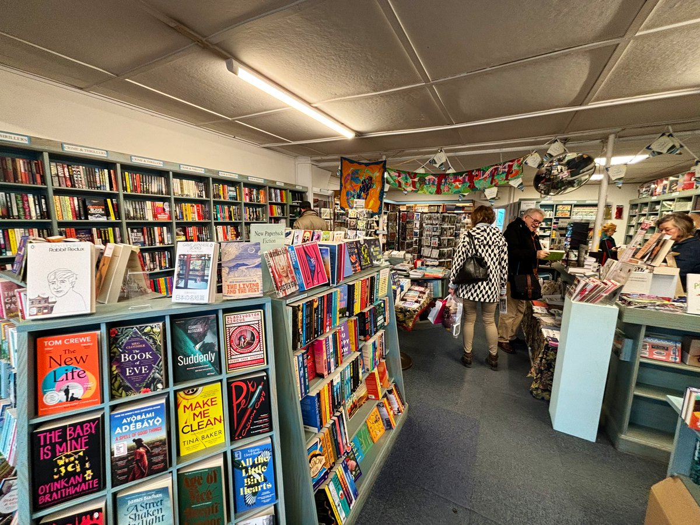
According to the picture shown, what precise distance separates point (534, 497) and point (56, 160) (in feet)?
17.0

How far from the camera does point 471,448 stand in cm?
209

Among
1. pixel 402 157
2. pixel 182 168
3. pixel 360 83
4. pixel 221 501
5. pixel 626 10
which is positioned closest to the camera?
pixel 221 501

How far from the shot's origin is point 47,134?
276cm

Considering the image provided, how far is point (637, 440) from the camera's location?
202 centimetres

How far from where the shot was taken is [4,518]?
3.60ft

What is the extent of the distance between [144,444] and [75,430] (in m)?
0.21

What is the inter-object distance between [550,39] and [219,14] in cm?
219

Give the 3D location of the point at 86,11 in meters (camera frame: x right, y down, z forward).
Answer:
(-1.68, -1.60, 1.72)

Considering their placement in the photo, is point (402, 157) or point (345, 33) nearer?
point (345, 33)

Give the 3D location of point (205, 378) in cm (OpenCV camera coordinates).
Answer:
(-59, 48, 110)

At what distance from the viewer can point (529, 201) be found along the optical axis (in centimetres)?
813

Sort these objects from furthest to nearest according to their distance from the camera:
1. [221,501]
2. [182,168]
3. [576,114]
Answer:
[182,168] > [576,114] > [221,501]

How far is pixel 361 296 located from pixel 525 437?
1.82 metres

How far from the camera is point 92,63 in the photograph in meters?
2.35

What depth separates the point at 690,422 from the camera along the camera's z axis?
3.15 ft

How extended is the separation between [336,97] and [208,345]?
2.76 m

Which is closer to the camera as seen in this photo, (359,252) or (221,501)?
(221,501)

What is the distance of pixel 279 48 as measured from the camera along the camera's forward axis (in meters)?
2.03

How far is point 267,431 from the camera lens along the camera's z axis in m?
1.20

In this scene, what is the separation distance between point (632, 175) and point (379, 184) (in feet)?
21.8

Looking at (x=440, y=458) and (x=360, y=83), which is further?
(x=360, y=83)

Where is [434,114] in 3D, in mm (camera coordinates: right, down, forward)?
(1017, -1772, 3215)
